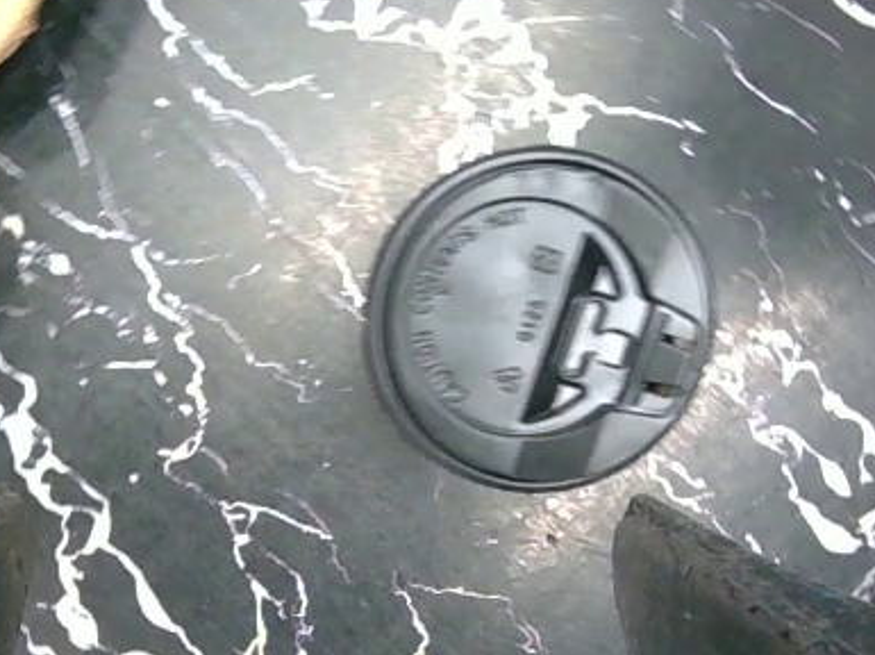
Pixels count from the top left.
Prompt: Depth of the black lid located at (542, 294) from the viewer? Use a full sentence.
Response: The distance from the camera to the black lid located at (542, 294) is 245 mm.

Prompt: How wide should I open the fingers to get around the black lid located at (542, 294)? Use a full sentence.
Response: From the image, the width of the black lid located at (542, 294) is estimated at 85 mm.

